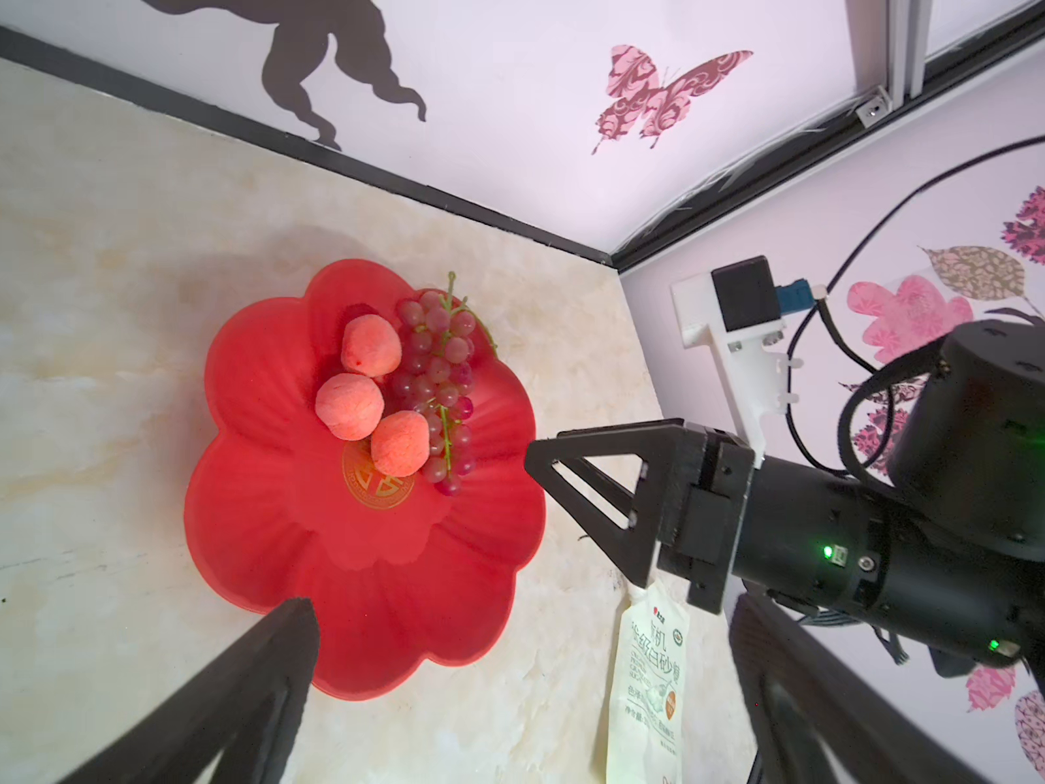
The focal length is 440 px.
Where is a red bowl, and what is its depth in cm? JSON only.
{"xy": [403, 559], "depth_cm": 31.3}
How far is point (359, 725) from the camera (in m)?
0.261
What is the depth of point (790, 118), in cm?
61.6
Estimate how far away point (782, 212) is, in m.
0.674
